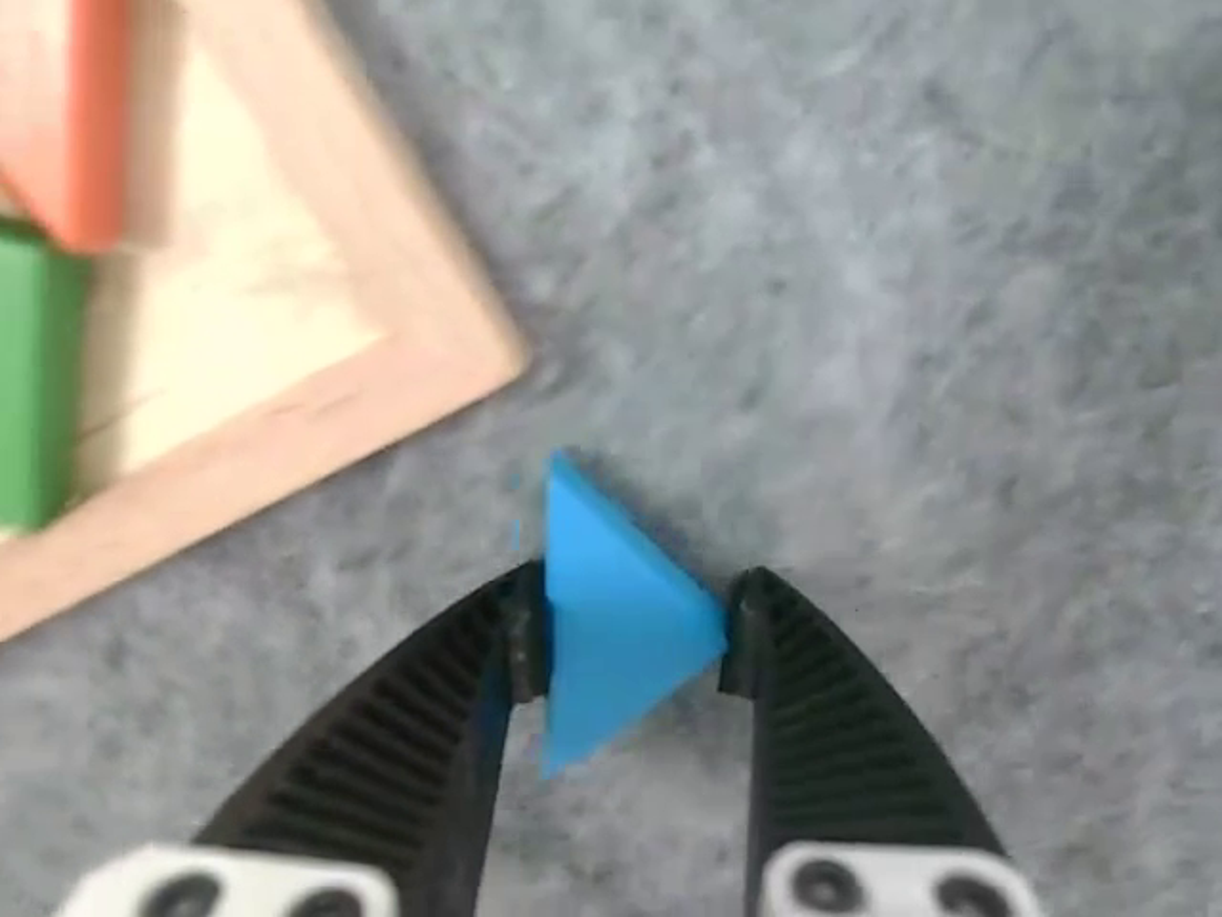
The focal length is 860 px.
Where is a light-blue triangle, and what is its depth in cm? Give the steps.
Pixel: (608, 608)
Endpoints: (549, 614), (724, 616)
Size in the image = sqrt((724 - 549)^2 + (616 - 614)^2) = 175 px
Actual size: about 2.3 cm
Distance from the camera = focal length * actual size / size in the image = 860 * 2.3 / 175 = 11.3 cm
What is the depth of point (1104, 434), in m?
0.112
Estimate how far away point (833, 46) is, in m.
0.091
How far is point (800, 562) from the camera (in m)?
0.119
